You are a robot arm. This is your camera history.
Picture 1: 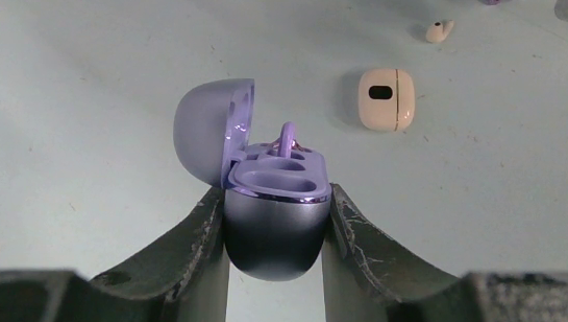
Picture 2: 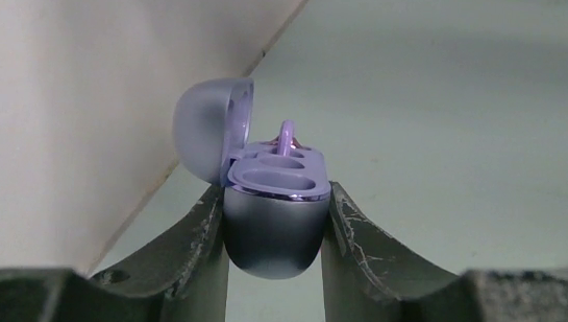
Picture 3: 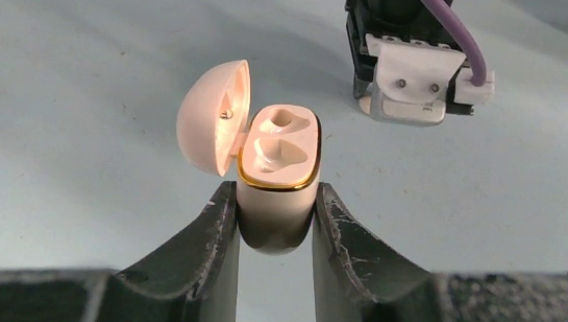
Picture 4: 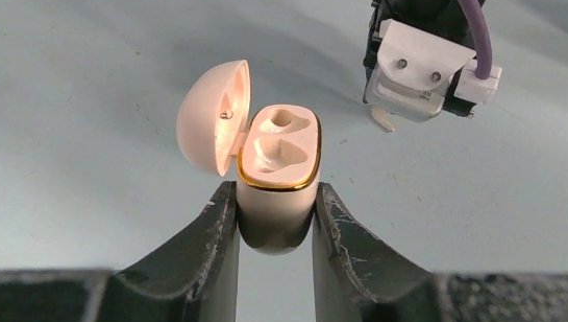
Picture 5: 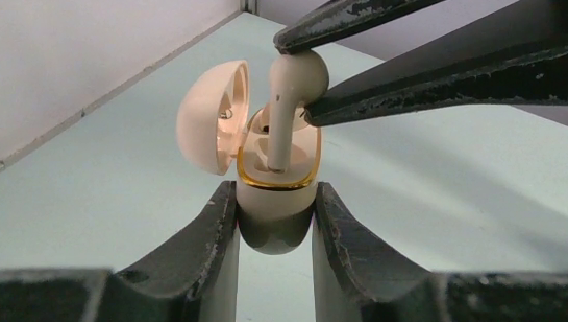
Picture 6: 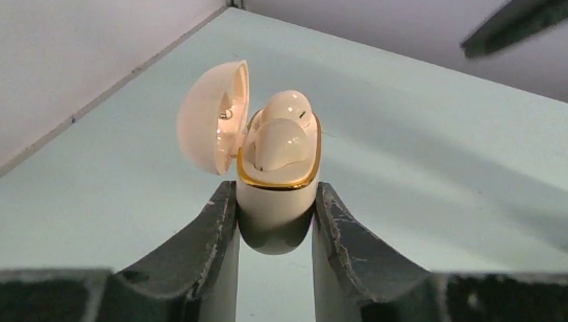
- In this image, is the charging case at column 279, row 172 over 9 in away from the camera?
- Nope.
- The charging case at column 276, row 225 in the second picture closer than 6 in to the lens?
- Yep.
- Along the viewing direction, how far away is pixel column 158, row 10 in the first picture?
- I'd estimate 16.5 in.
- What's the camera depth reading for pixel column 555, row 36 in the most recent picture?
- 26.5 in or so.
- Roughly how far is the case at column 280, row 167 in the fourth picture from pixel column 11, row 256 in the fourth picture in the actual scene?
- I'd say 12.3 in.
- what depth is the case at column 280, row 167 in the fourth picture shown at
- Maybe 4.9 in.
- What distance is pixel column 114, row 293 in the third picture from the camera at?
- I'd estimate 1.6 in.
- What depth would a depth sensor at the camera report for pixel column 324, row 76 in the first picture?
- I'd say 15.3 in.
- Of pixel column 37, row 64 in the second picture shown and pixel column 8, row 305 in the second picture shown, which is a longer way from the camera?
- Probably pixel column 37, row 64 in the second picture shown.
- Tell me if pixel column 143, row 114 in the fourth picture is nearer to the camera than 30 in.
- Yep.
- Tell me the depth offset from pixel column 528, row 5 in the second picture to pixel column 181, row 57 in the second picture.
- About 4.1 in further away.
